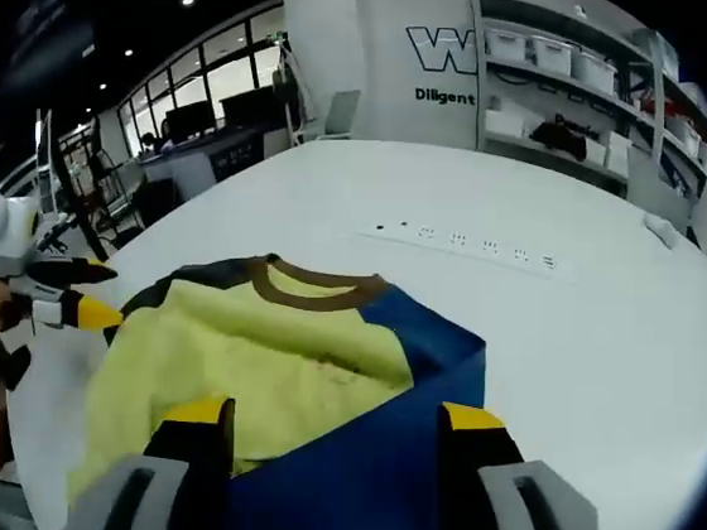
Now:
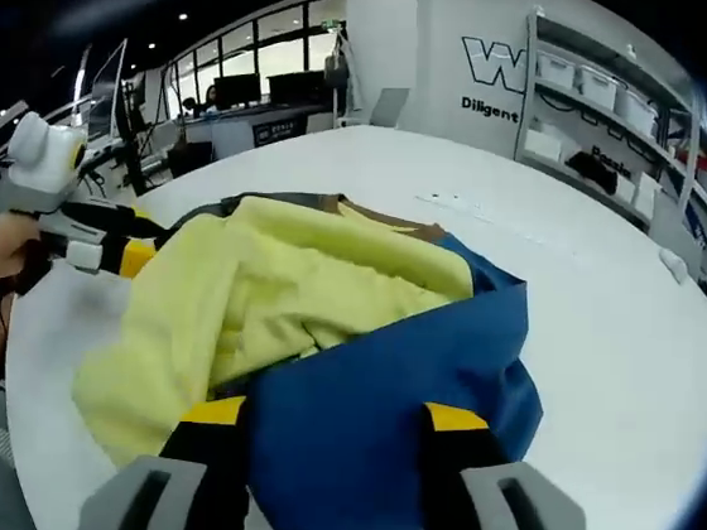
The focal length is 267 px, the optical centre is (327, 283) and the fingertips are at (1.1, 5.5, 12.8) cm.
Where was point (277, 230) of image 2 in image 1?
[205, 318]
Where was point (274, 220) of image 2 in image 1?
[200, 309]
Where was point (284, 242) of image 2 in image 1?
[213, 331]
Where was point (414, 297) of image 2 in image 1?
[345, 388]
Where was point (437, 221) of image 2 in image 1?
[378, 270]
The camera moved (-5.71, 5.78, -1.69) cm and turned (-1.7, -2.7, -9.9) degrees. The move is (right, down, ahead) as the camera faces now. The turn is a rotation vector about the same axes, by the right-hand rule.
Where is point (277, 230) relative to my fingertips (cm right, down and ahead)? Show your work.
Same point in image 1: (205, 318)
Lens distortion: too large to triangulate
Depth ~ 25.2 cm
Right of the camera ~ -4.9 cm
Down from the camera ~ -5.1 cm
From the fingertips = (right, down, depth) - fingertips = (-4.9, -5.1, 25.2) - (1.1, 5.5, 12.8) = (-6.0, -10.6, 12.4) cm
Is that point where the fingertips would close? no
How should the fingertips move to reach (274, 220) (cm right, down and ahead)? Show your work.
Same point in image 1: (200, 309)
Lens distortion: too large to triangulate
Depth ~ 25.2 cm
Right of the camera ~ -5.2 cm
Down from the camera ~ -6.2 cm
From the fingertips = (right, down, depth) - fingertips = (-5.2, -6.2, 25.2) - (1.1, 5.5, 12.8) = (-6.3, -11.7, 12.4) cm
Is that point where the fingertips would close? no
